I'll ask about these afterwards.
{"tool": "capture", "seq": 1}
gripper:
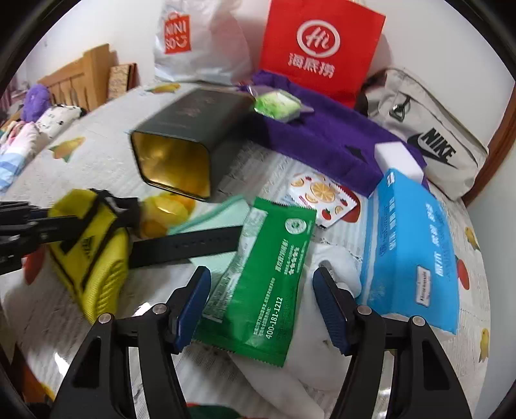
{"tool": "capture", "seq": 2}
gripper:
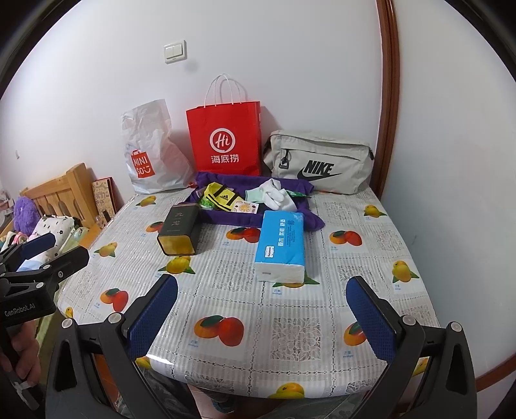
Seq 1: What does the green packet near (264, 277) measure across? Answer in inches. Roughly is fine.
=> 2in
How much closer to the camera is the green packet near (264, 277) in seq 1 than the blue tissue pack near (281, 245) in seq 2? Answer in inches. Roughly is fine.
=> 9in
